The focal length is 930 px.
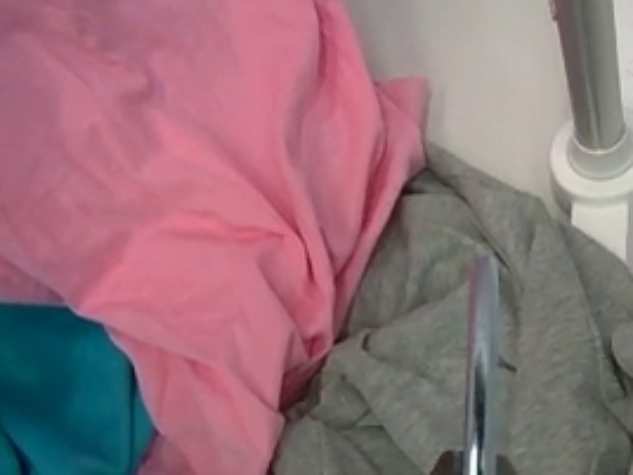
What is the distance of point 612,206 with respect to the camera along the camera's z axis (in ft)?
1.472

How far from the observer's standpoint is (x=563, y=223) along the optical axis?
450mm

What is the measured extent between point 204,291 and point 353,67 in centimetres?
13.7

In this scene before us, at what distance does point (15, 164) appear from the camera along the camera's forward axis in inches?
18.03

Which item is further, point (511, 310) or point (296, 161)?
point (296, 161)

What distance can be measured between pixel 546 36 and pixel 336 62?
0.132m

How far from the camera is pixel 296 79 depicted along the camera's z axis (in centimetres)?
48.1

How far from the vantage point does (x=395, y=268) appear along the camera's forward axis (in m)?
0.477

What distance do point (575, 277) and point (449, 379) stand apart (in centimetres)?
7.6

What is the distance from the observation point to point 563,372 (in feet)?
1.289

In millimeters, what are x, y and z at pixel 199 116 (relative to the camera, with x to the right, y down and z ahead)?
(-56, -58, 488)

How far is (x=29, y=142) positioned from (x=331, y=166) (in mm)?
139

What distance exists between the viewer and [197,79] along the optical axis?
0.492 metres

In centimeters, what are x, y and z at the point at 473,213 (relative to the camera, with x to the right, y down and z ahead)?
(7.9, -1.2, 46.6)

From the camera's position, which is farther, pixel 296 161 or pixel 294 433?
pixel 296 161

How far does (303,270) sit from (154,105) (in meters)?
0.111

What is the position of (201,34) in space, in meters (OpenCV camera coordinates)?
(-0.054, -0.099, 0.492)

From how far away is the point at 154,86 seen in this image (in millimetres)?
486

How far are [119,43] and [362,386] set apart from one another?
0.655 ft

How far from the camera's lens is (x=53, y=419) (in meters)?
0.489
